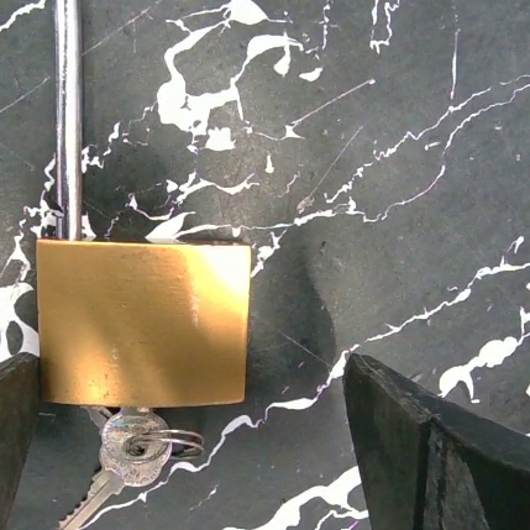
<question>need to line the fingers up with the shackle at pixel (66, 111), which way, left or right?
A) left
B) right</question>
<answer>A</answer>
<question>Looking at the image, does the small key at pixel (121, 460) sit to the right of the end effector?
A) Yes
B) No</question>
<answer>B</answer>
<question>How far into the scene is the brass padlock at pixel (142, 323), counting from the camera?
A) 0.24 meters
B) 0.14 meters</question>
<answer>B</answer>
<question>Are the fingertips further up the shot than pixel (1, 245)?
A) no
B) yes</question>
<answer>A</answer>
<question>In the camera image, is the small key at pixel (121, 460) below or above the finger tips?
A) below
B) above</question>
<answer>A</answer>
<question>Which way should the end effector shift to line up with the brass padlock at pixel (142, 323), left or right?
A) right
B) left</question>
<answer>B</answer>
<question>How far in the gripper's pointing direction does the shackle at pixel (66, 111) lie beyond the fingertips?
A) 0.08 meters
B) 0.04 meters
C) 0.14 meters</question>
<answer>B</answer>
